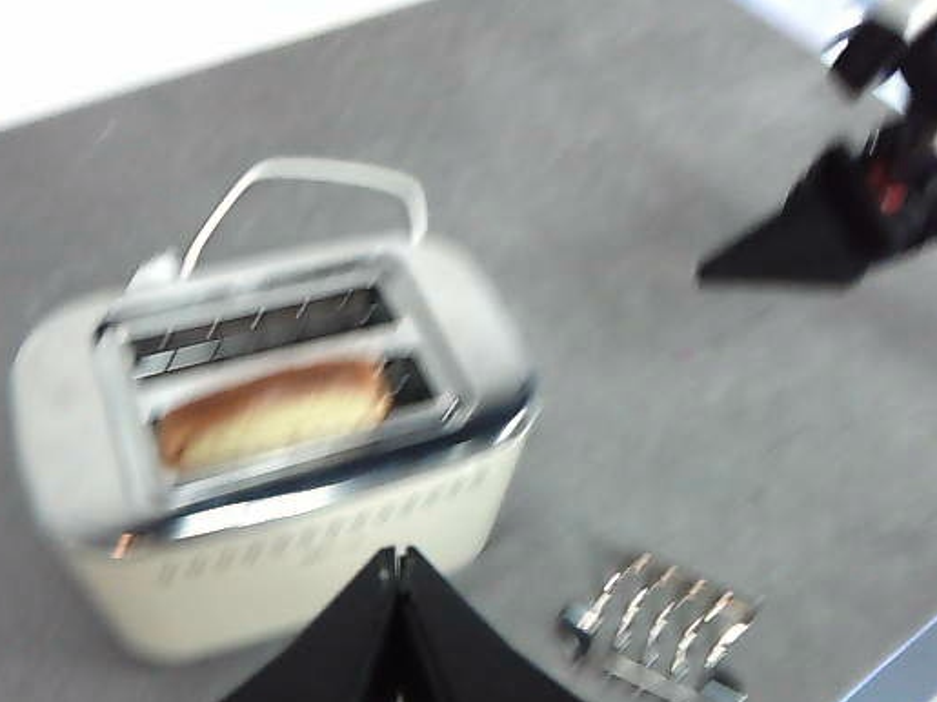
Before I do anything, I need to know how wide the bread is. 3.2 cm
How long is the bread? 11.1 cm
The bread is how far from the camera? 38.2 cm
How far back from the lens is the toaster? 37.5 cm
